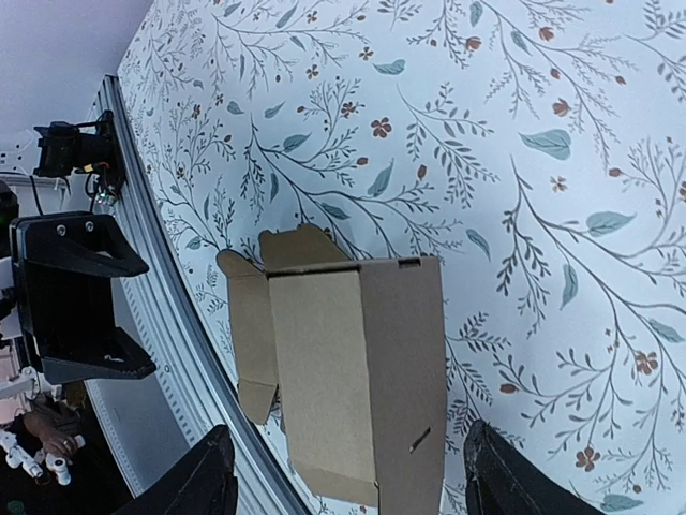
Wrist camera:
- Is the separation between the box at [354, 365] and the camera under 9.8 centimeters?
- no
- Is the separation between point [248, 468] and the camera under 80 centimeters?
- yes
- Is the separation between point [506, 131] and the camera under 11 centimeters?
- no
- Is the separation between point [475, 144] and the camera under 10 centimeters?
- no
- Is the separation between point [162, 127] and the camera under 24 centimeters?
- no
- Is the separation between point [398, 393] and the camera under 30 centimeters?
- yes
